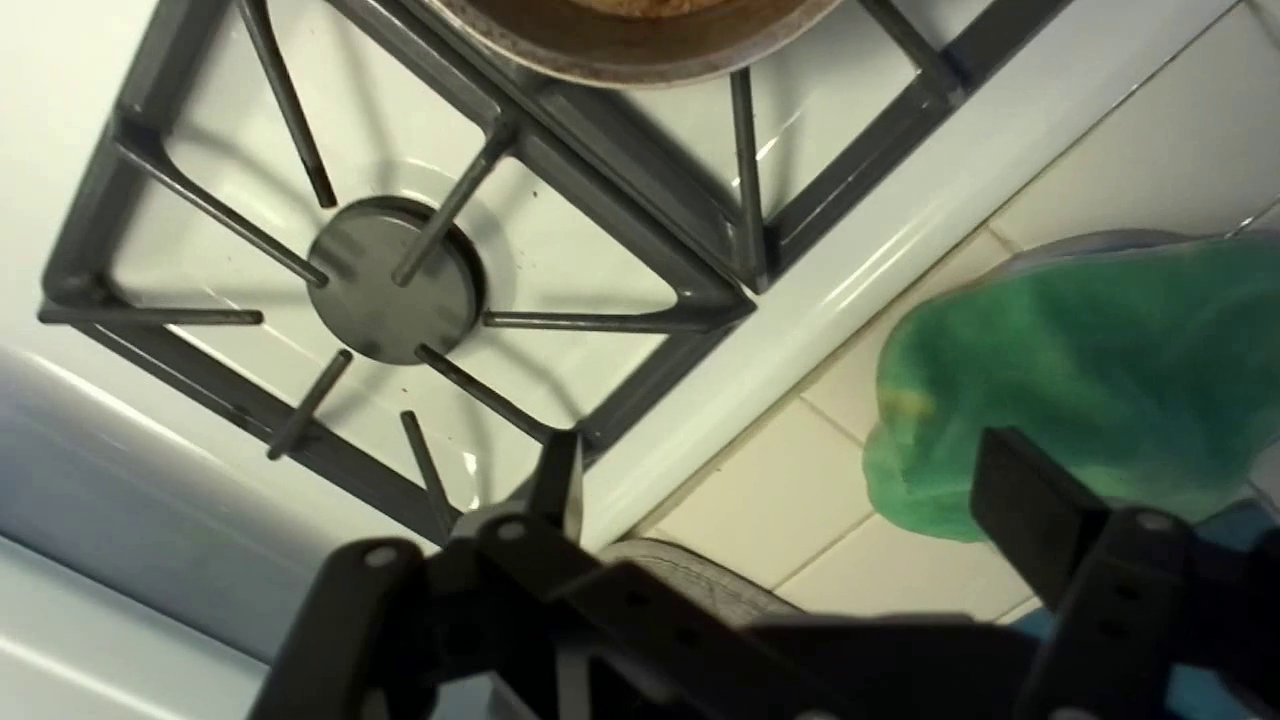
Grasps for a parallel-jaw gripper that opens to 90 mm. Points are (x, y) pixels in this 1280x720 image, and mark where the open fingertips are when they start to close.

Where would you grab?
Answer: [[299, 373], [349, 408]]

